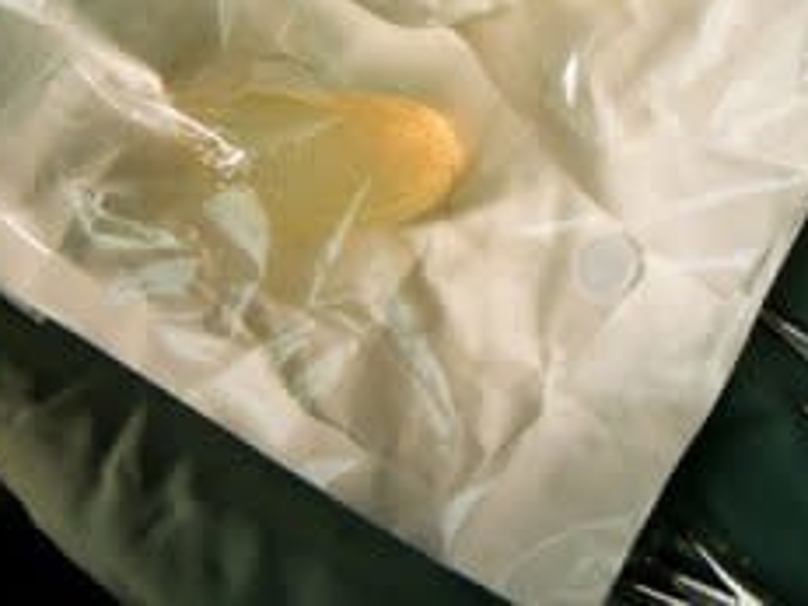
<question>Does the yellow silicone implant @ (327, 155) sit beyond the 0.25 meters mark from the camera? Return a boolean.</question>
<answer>true</answer>
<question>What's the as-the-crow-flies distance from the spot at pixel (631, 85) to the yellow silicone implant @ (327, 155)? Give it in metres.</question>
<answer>0.069 meters</answer>
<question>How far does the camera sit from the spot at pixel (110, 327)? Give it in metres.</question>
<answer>0.547 meters</answer>
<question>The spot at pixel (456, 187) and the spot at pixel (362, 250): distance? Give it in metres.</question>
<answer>0.025 meters</answer>
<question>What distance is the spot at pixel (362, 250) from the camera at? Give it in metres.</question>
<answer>0.543 meters</answer>
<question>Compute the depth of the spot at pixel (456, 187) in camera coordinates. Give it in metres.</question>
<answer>0.550 meters</answer>
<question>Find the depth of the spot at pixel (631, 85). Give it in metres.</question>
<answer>0.547 meters</answer>
